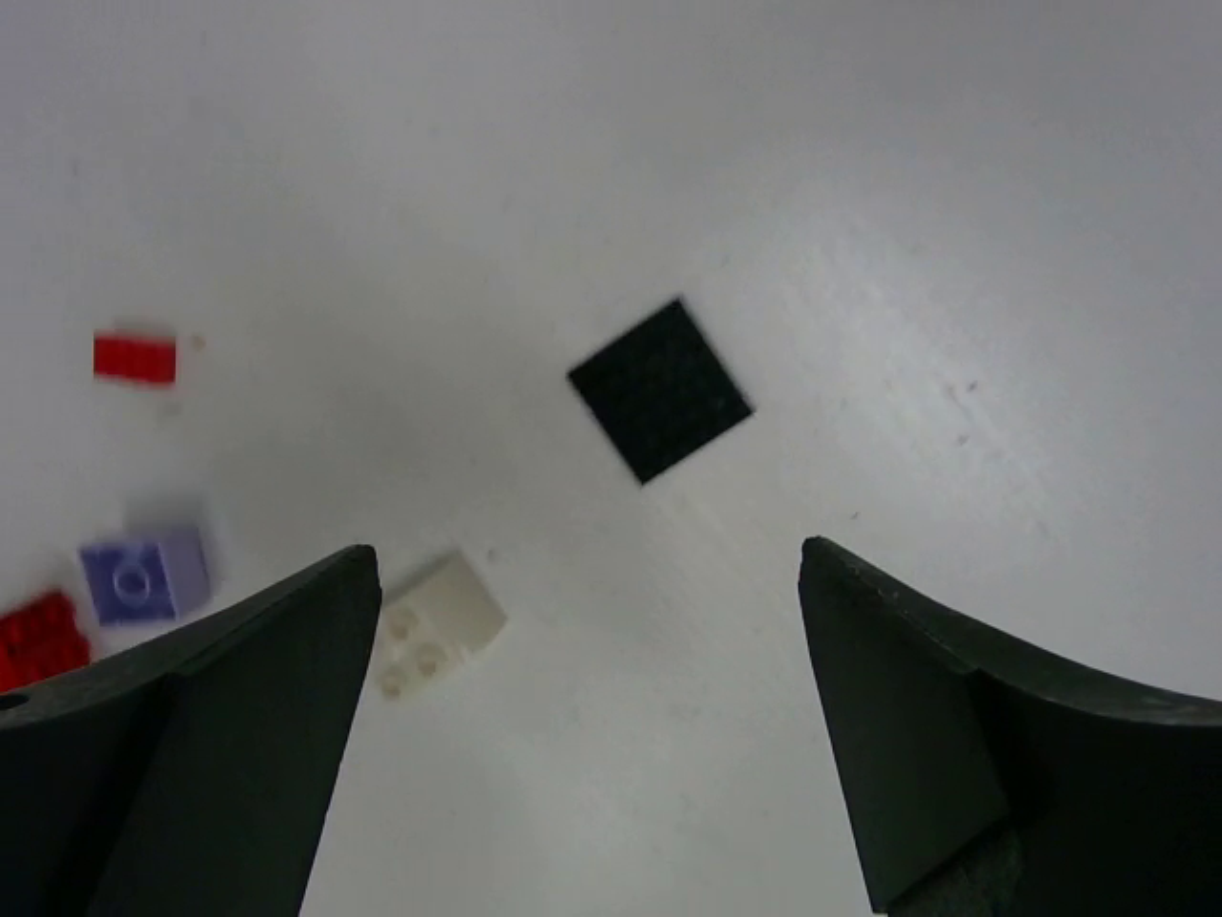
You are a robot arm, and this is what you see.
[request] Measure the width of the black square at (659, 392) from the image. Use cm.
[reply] 5 cm
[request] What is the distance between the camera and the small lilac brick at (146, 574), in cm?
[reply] 26 cm
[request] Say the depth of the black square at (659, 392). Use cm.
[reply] 26 cm
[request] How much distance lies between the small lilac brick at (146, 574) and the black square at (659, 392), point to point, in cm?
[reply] 19 cm
